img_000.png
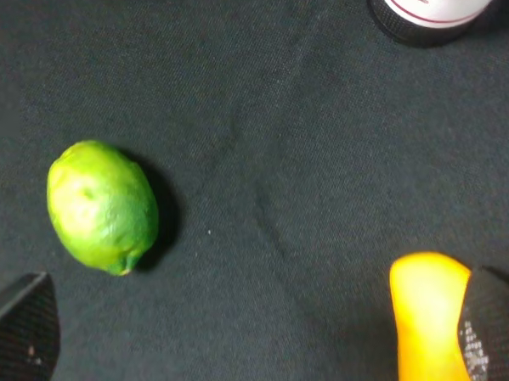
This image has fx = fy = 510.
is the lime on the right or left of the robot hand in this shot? left
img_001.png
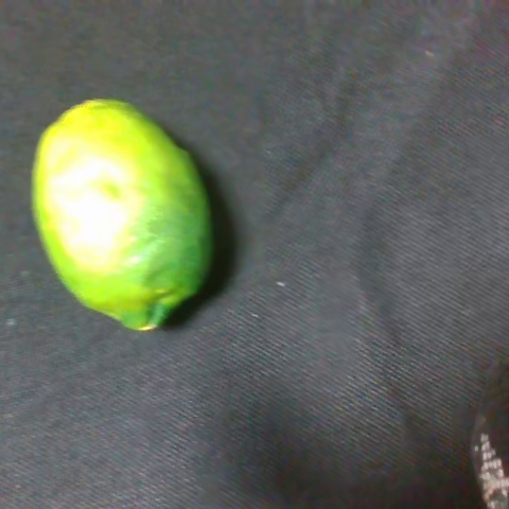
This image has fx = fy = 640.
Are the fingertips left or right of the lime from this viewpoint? right
